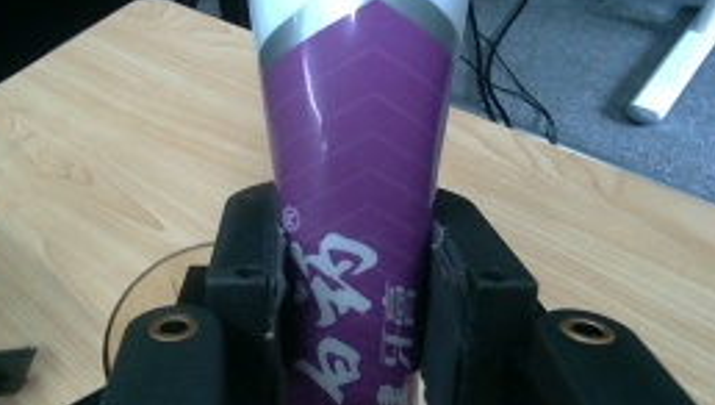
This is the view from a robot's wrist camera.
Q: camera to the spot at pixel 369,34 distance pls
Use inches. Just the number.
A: 3.0
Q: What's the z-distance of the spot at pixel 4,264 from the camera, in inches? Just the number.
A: 13.7
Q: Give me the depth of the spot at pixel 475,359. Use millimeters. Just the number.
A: 79
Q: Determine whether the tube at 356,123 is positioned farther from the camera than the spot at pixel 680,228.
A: nope
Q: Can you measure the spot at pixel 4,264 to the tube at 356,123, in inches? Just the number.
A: 13.7
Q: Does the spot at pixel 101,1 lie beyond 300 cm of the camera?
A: nope
